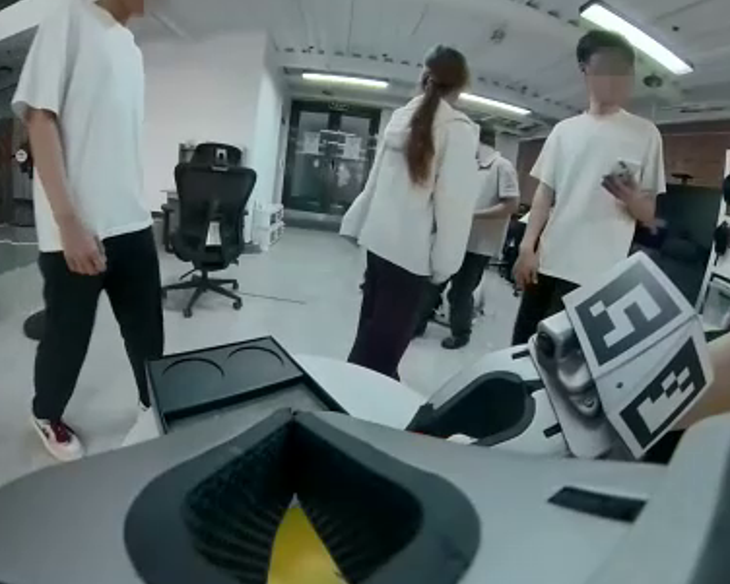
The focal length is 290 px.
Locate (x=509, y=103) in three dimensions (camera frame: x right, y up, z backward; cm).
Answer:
(217.2, 257.5, -360.1)

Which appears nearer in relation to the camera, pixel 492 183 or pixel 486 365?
pixel 486 365

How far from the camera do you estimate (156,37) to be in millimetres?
2297

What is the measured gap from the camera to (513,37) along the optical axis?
2.409m

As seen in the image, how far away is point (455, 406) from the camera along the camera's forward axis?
22.9 centimetres

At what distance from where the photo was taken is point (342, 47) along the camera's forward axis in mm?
3097

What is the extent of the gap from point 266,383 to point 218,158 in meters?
1.586

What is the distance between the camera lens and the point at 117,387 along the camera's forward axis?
106.7 centimetres

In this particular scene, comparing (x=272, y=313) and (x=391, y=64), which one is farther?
(x=391, y=64)

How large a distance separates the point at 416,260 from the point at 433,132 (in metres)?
0.390

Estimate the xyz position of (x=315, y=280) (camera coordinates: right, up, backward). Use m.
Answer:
(-0.510, 0.118, -3.016)

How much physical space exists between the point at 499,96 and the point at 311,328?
441.4 centimetres

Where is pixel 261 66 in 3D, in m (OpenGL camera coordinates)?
(-1.131, 2.688, -2.724)

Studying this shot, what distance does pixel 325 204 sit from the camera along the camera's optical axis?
5041 millimetres

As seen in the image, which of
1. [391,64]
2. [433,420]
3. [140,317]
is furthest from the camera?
[391,64]

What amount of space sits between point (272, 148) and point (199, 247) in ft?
9.690

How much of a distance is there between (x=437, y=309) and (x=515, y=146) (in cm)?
450.5

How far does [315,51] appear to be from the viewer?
10.514 ft

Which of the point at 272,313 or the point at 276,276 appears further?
the point at 276,276

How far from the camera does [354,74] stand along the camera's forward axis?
3.404 m

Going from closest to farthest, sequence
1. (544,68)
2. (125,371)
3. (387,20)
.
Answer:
1. (125,371)
2. (387,20)
3. (544,68)

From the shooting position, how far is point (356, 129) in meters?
4.632

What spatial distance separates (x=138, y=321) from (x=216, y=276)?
6.137 feet
